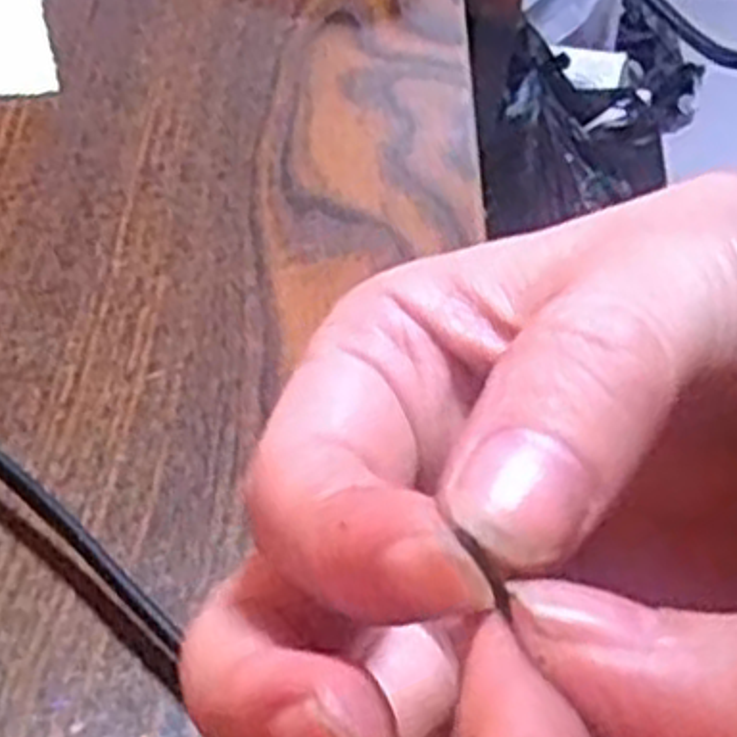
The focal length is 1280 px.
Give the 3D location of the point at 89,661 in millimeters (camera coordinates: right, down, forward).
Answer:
(-45, 47, 212)

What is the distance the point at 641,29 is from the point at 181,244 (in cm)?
162.4

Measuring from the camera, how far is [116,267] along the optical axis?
0.951ft

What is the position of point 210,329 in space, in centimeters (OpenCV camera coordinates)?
(-3.4, -0.8, 27.5)

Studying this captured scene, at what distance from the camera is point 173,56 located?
14.18 inches

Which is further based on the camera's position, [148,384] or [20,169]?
[20,169]

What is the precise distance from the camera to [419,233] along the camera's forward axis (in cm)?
30.4

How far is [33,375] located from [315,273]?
6.8 cm

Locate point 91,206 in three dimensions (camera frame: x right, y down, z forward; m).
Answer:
(-0.066, -0.039, 0.305)

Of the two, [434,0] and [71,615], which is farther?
[434,0]

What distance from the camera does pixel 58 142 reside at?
0.33m

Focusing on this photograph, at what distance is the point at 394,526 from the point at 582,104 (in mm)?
1202

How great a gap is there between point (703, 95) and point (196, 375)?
59.86 inches

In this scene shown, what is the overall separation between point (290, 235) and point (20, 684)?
0.423ft

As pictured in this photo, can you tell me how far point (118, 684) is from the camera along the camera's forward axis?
20.9 cm

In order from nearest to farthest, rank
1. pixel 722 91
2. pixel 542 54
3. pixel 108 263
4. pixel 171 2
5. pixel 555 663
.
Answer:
pixel 555 663 → pixel 108 263 → pixel 171 2 → pixel 542 54 → pixel 722 91

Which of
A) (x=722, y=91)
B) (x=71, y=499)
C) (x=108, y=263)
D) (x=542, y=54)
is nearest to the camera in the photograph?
(x=71, y=499)

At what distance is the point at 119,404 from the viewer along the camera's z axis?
25.7 cm

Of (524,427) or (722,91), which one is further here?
(722,91)

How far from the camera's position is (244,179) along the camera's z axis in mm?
318

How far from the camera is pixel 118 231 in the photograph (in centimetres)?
30.0

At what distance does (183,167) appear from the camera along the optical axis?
0.32 meters

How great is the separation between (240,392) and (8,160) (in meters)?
0.10
